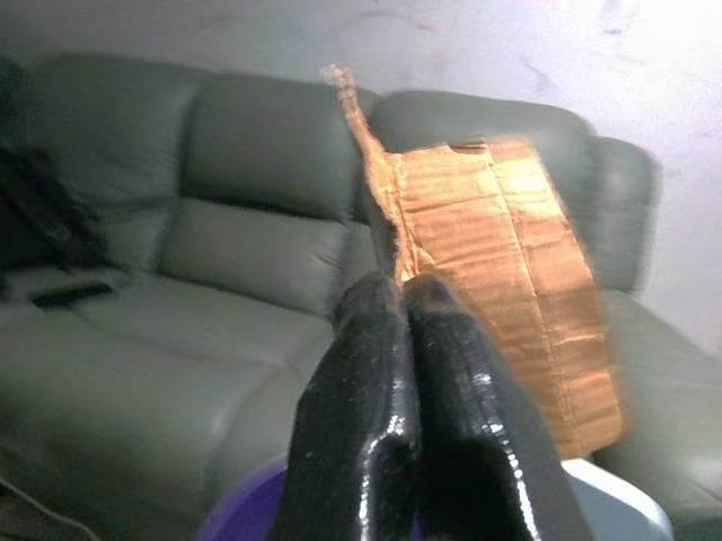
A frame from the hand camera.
**Question:** Say whether the cardboard scrap at (x=496, y=271) sits closer to the lens than the spot at (x=313, y=398) does.
**Answer:** no

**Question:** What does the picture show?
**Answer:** Black gripper fingers hold a torn piece of brown cardboard in front of a grey-green sofa, with parts of a purple and a whitish round object below.

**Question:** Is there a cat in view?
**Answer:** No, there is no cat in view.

